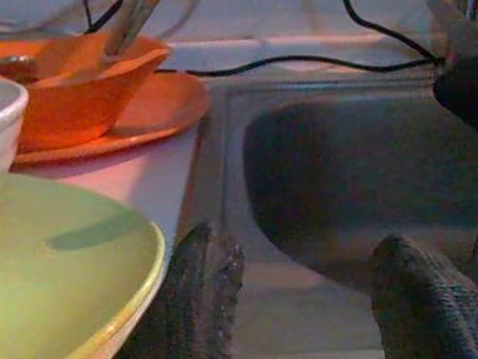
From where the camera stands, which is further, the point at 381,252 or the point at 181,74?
the point at 181,74

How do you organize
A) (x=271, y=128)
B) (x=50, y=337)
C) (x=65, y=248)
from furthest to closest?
(x=271, y=128) > (x=65, y=248) > (x=50, y=337)

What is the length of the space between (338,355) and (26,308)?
4.43 inches

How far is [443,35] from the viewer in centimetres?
54.9

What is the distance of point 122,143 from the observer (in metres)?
0.349

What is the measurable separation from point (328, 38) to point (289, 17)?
0.049 m

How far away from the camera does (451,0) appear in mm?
538

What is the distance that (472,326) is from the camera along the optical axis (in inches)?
2.59

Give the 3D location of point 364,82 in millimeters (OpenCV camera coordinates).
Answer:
(126, -97, 515)

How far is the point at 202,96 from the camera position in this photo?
446 millimetres

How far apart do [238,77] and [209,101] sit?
0.100 meters

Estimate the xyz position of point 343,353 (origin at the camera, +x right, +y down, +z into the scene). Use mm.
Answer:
(34, 58, 162)

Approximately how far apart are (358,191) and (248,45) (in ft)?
0.662

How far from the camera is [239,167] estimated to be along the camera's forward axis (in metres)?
0.335

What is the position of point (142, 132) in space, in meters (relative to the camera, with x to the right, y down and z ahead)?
(-0.071, -0.034, 0.380)

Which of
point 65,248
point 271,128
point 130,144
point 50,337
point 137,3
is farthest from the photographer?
point 271,128

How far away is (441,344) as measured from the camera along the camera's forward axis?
0.066 meters

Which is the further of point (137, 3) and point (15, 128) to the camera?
point (137, 3)

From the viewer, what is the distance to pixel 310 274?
8.29 inches

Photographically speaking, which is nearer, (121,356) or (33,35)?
(121,356)

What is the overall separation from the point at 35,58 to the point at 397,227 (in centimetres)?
38.5

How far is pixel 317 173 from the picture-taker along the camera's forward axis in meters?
0.508

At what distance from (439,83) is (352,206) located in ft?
1.060
